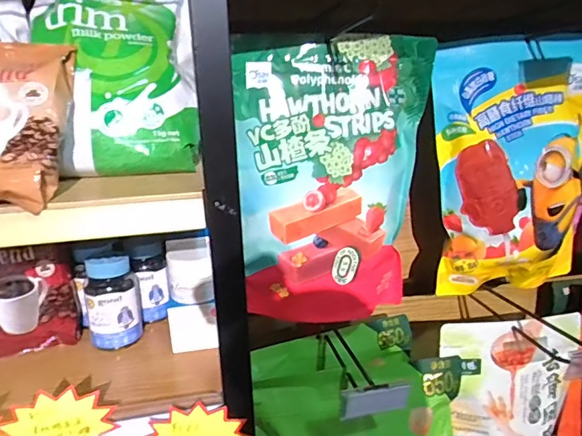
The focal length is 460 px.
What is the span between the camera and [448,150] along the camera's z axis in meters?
0.648

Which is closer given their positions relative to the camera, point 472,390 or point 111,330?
point 111,330

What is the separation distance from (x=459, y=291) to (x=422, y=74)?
33.1 centimetres

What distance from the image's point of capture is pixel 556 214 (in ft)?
2.179

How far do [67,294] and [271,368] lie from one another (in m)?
0.297

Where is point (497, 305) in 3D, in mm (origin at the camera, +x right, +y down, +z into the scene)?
(360, 152, 810)

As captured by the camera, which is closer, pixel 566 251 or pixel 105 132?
pixel 105 132

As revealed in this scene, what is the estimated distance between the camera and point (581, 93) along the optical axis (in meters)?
0.669

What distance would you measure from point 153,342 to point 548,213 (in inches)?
22.90

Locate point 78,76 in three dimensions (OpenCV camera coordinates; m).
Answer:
(-0.207, -0.138, 0.454)

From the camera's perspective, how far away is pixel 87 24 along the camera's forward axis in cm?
47.0

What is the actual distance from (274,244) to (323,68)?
236 millimetres

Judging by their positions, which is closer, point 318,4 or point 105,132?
point 105,132

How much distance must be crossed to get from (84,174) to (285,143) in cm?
24.7

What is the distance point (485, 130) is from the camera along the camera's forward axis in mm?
638

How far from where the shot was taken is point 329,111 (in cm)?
59.7

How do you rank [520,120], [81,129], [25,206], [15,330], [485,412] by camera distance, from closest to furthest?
1. [25,206]
2. [81,129]
3. [15,330]
4. [520,120]
5. [485,412]

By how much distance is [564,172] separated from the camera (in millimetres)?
660

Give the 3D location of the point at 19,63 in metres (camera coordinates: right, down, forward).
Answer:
(-0.248, -0.142, 0.426)

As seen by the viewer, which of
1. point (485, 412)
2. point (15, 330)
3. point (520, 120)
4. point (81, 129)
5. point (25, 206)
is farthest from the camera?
point (485, 412)

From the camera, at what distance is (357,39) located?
1.916 feet

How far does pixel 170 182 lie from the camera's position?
17.97 inches

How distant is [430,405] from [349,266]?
20.7 centimetres
